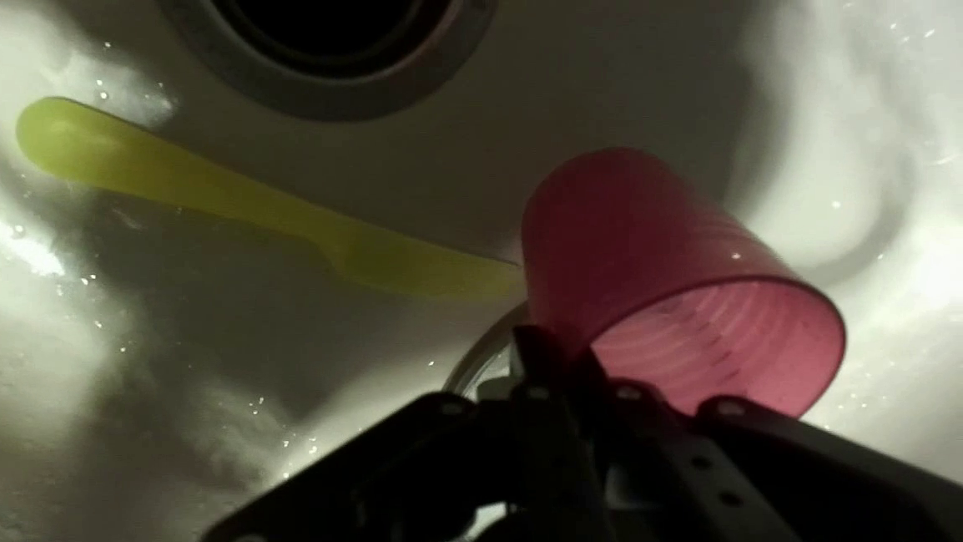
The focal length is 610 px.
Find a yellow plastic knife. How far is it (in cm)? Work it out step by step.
Location: (229, 193)
Endpoints: (17, 121), (498, 299)
Apparent size = sqrt((498 - 17)^2 + (299 - 121)^2) = 513 px
Physical size: about 17.0 cm
Depth = focal length * physical size / apparent size = 610 * 17.0 / 513 = 20.2 cm
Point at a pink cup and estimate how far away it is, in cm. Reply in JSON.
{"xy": [621, 225], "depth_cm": 15.0}
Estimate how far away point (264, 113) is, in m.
0.20
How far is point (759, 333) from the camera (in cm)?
17.6
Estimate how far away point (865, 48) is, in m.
0.24
